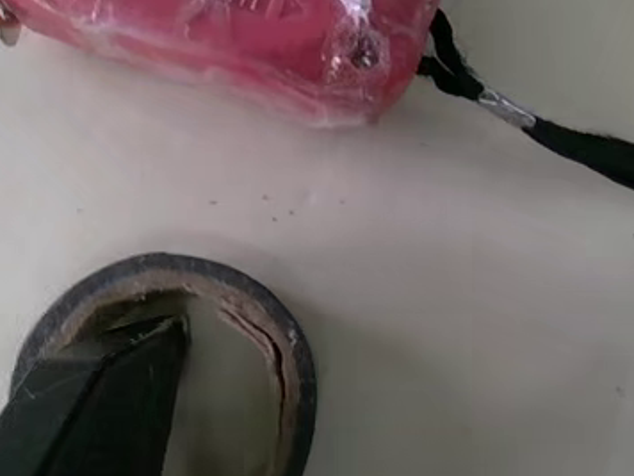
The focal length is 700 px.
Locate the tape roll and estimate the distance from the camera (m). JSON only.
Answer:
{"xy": [294, 396], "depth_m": 0.100}

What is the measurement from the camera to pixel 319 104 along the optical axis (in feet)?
0.331

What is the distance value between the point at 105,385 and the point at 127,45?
51 mm

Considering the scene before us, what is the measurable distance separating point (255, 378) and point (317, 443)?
0.013m

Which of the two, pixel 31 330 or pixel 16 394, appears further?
pixel 31 330

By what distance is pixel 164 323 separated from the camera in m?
0.099

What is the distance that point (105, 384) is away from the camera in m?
0.075

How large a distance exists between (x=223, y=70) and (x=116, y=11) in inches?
0.64

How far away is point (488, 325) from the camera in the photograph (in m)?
0.106

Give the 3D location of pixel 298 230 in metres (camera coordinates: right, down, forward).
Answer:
(-0.003, -0.001, 0.108)

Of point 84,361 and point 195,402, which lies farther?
point 195,402

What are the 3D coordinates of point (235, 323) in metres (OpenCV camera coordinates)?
(-0.012, 0.013, 0.105)

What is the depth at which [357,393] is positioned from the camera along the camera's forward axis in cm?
10.2

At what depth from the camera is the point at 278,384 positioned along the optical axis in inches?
4.01

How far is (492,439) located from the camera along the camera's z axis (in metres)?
0.101

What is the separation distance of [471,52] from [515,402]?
55 mm

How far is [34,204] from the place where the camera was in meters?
0.111
